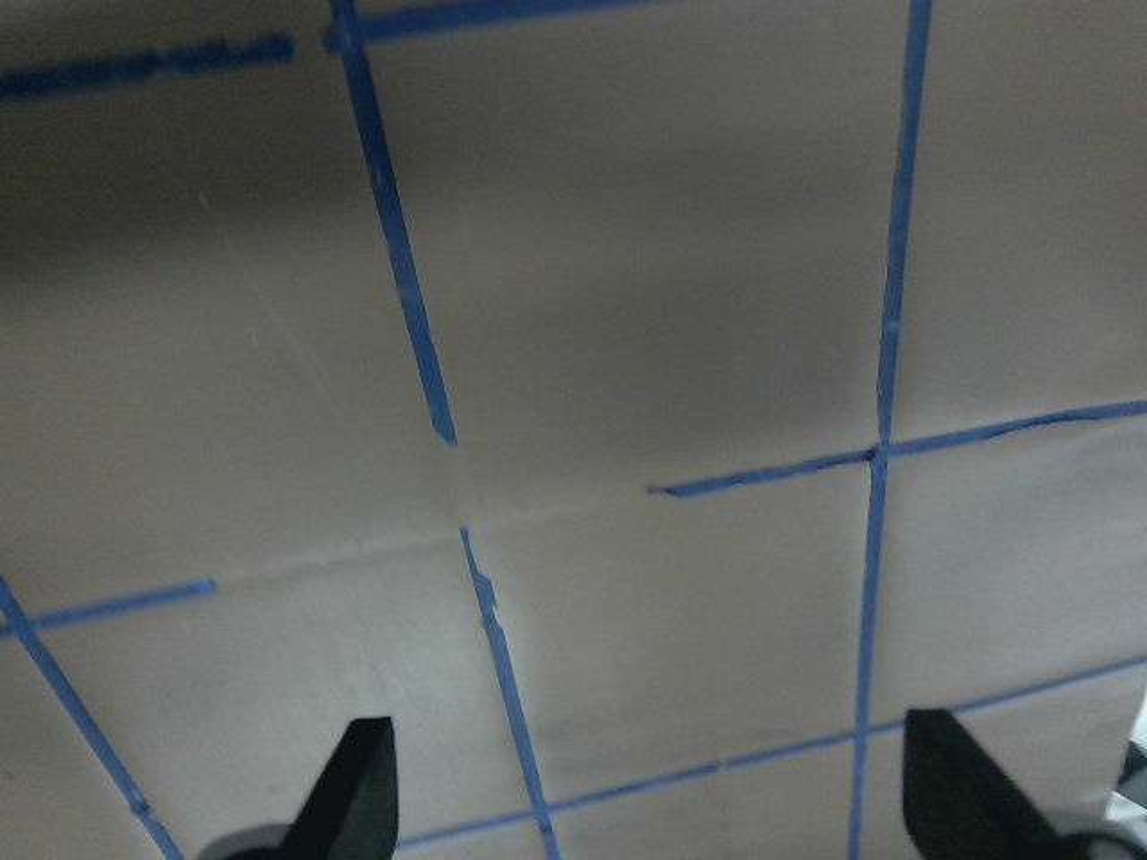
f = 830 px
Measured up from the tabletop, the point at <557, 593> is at 0 millimetres.
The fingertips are 250 millimetres off the tabletop.
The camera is 368 millimetres above the tabletop.
